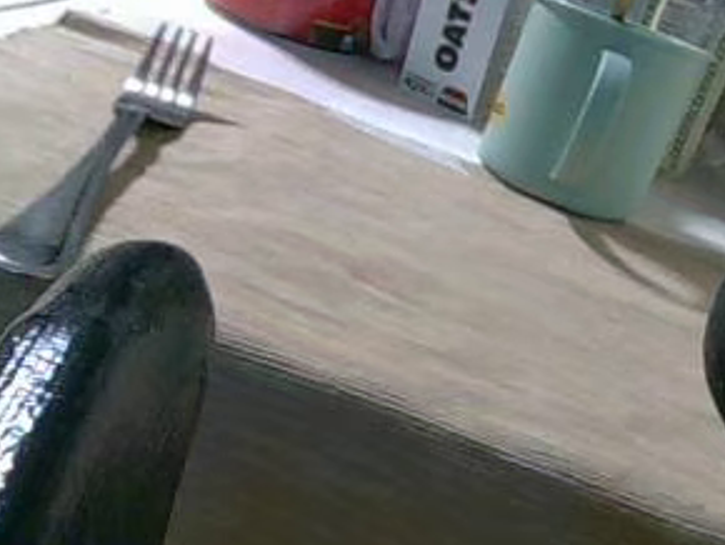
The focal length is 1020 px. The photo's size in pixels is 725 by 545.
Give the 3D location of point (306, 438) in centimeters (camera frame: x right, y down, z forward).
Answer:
(-1.4, 4.0, 24.8)

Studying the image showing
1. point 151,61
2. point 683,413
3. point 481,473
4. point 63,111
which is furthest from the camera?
point 151,61

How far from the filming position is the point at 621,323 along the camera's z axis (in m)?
0.338

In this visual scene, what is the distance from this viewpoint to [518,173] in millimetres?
442

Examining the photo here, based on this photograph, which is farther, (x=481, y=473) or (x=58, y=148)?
(x=58, y=148)

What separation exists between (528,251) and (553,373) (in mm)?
99

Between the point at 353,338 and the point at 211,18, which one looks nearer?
the point at 353,338

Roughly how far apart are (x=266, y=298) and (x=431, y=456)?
62mm

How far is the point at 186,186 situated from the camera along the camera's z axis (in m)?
0.323

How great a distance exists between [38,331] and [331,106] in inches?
15.99

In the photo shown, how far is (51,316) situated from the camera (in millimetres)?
79

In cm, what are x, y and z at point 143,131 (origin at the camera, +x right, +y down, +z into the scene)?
(-7.7, -5.0, 35.6)

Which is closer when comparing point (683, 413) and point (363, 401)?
point (363, 401)

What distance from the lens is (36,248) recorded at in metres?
0.257

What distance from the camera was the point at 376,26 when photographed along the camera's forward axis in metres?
0.574

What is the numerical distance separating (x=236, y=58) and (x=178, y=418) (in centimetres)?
43.2

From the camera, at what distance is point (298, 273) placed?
29.1cm

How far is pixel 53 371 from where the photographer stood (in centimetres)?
7.2

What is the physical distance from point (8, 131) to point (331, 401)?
5.78 inches

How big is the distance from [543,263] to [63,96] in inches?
7.28

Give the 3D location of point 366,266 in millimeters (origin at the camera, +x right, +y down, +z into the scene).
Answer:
(1, -2, 311)

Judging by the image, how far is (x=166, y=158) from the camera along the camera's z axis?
34.1cm

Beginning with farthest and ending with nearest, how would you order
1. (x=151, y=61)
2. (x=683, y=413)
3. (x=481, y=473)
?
(x=151, y=61)
(x=683, y=413)
(x=481, y=473)
